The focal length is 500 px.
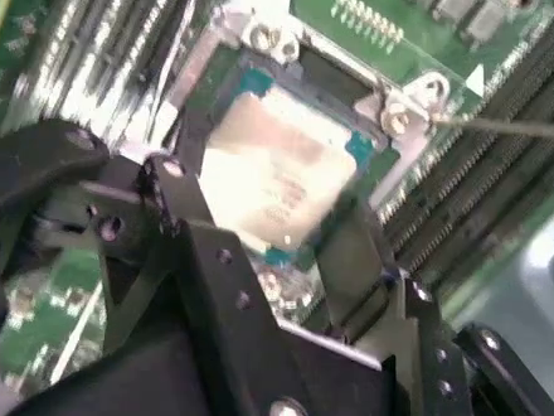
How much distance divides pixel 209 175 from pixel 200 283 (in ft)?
0.254

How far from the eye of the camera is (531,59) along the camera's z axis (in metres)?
0.150

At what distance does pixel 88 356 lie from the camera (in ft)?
0.633

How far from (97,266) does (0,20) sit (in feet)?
0.307

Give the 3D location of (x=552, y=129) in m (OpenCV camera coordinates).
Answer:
(0.085, -0.024, 0.160)

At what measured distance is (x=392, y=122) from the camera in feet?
0.500

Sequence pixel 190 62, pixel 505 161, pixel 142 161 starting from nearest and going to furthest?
1. pixel 142 161
2. pixel 190 62
3. pixel 505 161

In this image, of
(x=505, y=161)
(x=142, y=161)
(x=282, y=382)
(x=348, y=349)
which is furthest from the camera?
(x=505, y=161)

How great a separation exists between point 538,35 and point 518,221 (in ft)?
0.198

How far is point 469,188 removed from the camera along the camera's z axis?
16.8 centimetres

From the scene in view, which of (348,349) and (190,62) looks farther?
(190,62)

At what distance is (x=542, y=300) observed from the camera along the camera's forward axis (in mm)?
168

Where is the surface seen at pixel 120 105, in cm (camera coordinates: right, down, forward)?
(-4.7, -3.1, 14.7)

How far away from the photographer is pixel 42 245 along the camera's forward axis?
0.310 ft

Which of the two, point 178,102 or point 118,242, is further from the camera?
point 178,102

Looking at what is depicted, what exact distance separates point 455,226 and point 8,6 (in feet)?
0.481

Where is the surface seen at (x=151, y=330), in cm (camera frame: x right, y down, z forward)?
(-2.0, 1.9, 7.8)

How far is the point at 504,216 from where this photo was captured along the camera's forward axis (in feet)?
0.568

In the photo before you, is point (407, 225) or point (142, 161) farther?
point (407, 225)

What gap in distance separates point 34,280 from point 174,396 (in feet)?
0.432

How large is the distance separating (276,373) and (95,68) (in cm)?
10.9

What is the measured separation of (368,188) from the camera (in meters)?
0.165

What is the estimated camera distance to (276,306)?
0.591ft
